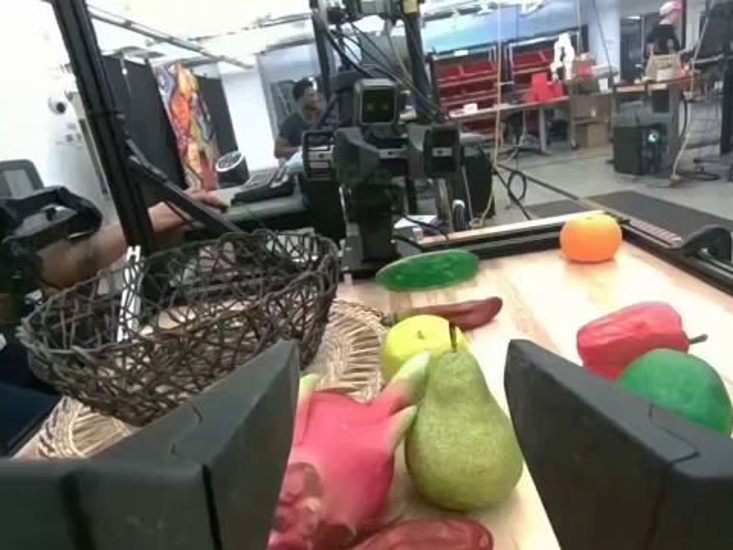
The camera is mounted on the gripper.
> Does the surface at <490, 324> appear closer to the camera than the surface at <199, 132> in this picture?
Yes.
> Estimate how far from the lens the surface at <161, 42> is. I need it in centimeters. Number only.
444
> The surface at <322, 503> or the surface at <691, 287>: which one is nearer the camera?
surface at <322, 503>
> Is the surface at <573, 43> or the surface at <148, 133> the nearer one?
surface at <148, 133>
> Between the surface at <148, 133> and the surface at <490, 324>, how far is it? I need it in centimeters. Number only.
402
